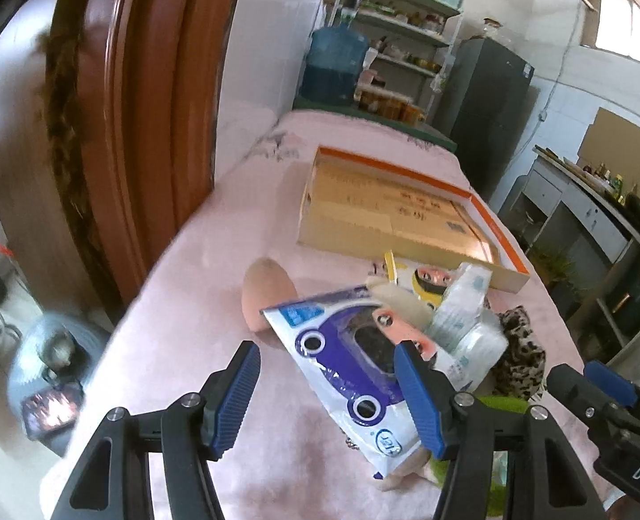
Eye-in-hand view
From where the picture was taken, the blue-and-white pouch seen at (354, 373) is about 118 mm away.
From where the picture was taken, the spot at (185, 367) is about 148 mm away.
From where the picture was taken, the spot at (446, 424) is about 61 mm away.
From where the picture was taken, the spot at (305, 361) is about 126 mm away.
